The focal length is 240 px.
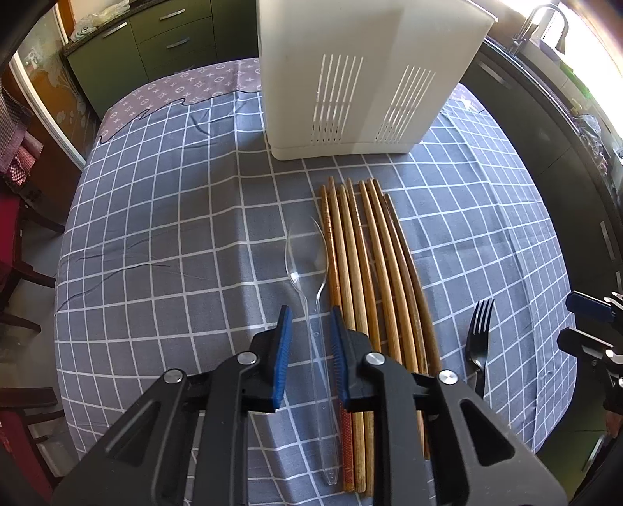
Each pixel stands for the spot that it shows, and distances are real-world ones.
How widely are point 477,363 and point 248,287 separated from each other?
18.1 cm

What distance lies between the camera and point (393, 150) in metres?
0.19

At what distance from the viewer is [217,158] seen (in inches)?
7.04

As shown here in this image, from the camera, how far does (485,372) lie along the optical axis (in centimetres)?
14.0

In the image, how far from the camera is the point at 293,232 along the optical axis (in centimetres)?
16.2

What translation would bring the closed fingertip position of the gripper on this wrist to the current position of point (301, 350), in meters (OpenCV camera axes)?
(-0.005, 0.024, 0.008)

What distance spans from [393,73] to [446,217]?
4.94 inches

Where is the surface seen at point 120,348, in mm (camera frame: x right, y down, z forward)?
(-137, 68, 123)

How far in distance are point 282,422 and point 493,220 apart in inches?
9.96

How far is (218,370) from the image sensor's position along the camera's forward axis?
70mm

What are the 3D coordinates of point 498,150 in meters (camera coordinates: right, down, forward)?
(0.265, -0.147, 0.233)

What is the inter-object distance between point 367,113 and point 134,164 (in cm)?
21.2

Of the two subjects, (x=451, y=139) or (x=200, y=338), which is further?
(x=451, y=139)

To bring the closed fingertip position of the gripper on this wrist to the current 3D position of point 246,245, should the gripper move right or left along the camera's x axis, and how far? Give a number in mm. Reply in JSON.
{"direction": "left", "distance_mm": 42}

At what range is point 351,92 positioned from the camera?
0.12 metres

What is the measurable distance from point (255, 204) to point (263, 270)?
5.0 centimetres

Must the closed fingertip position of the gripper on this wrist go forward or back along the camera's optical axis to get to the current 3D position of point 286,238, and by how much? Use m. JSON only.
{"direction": "forward", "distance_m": 0.030}

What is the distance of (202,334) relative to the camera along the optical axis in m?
0.14

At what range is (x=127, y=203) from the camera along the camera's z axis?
0.16 meters

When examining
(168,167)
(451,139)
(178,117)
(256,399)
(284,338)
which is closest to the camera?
(256,399)

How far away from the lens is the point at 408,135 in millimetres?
170

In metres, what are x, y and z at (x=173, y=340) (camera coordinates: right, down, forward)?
(-0.089, 0.056, 0.132)

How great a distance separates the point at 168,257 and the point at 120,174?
0.12 m

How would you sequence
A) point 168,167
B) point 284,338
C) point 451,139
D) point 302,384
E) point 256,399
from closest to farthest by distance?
point 256,399
point 284,338
point 302,384
point 168,167
point 451,139

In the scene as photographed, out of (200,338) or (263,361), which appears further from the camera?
(200,338)

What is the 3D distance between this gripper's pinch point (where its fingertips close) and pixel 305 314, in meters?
0.02

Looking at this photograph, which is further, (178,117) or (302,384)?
(178,117)
